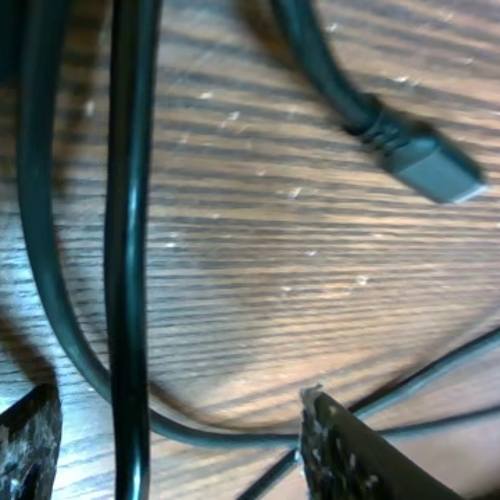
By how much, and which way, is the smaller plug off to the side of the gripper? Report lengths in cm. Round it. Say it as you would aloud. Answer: right four centimetres
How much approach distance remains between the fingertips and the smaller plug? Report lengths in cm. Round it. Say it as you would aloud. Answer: one centimetre
